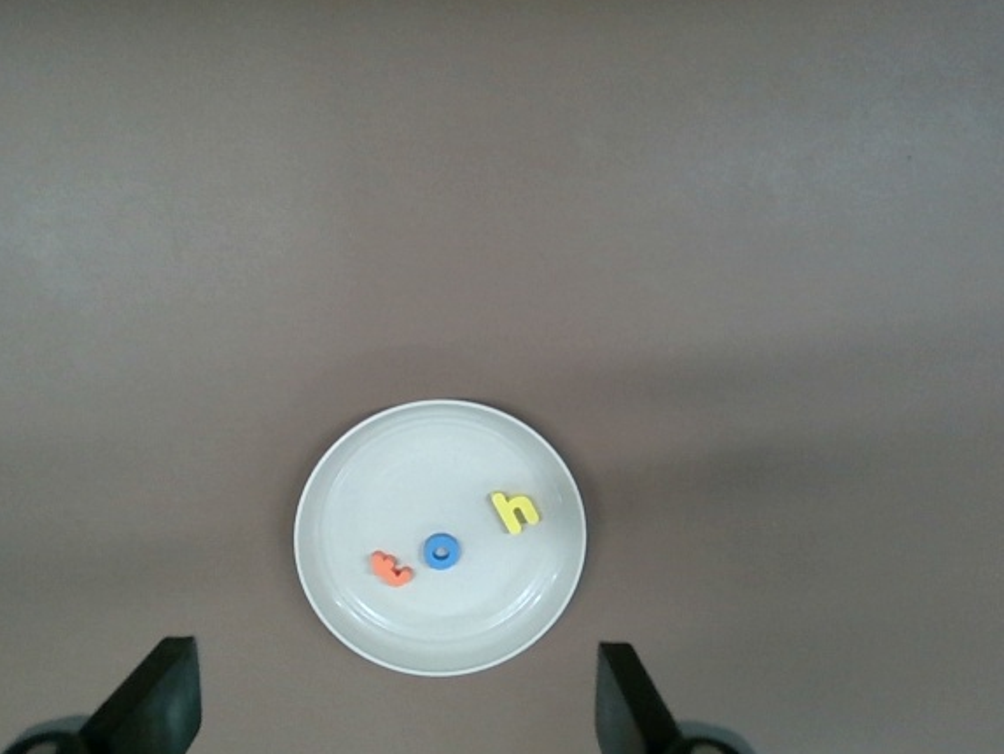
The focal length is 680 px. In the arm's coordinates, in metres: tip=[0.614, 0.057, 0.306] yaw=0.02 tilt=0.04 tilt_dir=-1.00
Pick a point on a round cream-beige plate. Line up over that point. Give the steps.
Round cream-beige plate: pixel (443, 536)
Spot straight below the gripper: (418, 430)
Offset right in the picture ≈ 0.016 m
Offset up in the picture ≈ -0.076 m
Picture right, in the arm's axes = (cos(yaw), sin(yaw)) = (cos(0.02), sin(0.02)) = (1.000, 0.020)
Picture up, in the arm's axes = (-sin(yaw), cos(yaw)) = (-0.020, 1.000)
Move = offset right × picture right + offset up × picture up = 0.016 × (1.000, 0.020) + (-0.076) × (-0.020, 1.000) = (0.018, -0.076) m
New position = tip + move = (0.614, 0.057) + (0.018, -0.076) = (0.632, -0.019) m
Distance to move = √(0.018² + (-0.076)²) = 0.078 m
Lined up to begin with (within 0.02 m)? 0.078 ≥ 0.02, so no
